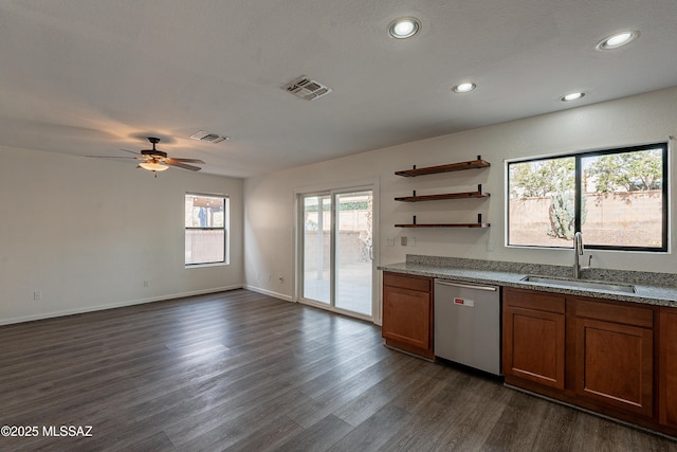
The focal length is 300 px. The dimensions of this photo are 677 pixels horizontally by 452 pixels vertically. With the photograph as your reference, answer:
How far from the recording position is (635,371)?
2111mm

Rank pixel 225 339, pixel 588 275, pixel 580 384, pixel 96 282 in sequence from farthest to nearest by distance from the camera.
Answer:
1. pixel 96 282
2. pixel 225 339
3. pixel 588 275
4. pixel 580 384

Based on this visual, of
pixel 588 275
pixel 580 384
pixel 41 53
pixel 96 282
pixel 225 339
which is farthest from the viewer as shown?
pixel 96 282

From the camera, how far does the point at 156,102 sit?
107 inches

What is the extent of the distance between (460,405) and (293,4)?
9.89 feet

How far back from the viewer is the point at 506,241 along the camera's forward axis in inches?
128

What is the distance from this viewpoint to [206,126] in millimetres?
3414

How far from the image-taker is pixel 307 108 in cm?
292

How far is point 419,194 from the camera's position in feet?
12.9

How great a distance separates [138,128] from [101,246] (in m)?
2.83

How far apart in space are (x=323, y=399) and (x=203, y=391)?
3.48 feet

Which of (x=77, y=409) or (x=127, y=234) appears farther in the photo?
(x=127, y=234)

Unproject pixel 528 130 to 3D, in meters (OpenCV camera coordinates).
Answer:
(1.99, -1.00, 3.11)

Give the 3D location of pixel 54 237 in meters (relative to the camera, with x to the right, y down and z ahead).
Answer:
(-4.49, 0.18, 4.69)

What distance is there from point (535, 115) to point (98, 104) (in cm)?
426

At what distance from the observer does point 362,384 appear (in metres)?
2.71

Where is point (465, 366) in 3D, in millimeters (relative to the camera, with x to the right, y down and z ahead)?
(1308, 1444, 3043)

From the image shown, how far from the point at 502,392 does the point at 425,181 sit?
243cm

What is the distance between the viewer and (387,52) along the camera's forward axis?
1979mm

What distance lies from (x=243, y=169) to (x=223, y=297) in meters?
2.62

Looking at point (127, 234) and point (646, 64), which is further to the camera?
point (127, 234)

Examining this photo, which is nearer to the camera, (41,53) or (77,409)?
(41,53)

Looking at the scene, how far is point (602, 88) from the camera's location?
246cm
